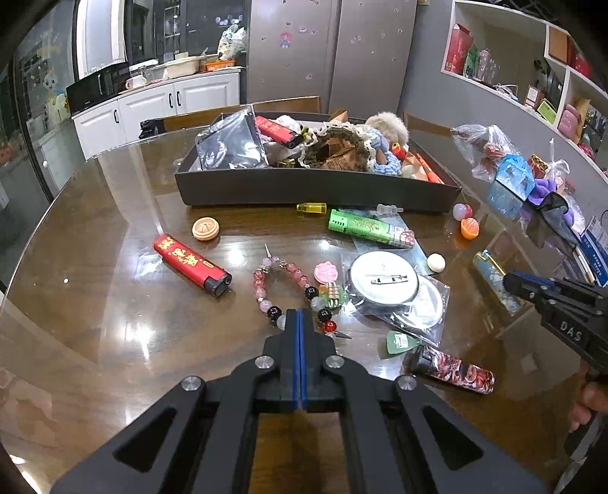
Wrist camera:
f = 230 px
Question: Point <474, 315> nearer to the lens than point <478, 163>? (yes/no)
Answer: Yes

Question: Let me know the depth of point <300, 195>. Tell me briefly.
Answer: Somewhere near 22.3 cm.

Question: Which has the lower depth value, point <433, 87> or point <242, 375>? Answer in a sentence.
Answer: Point <242, 375> sits closer.

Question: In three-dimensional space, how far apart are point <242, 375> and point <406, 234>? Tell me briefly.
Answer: Roughly 18.9 cm in a straight line.

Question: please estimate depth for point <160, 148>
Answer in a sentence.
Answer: It's 33.8 cm away.

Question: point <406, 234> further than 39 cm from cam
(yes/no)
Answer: No

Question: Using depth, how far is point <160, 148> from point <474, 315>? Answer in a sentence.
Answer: They're about 50.9 cm apart.

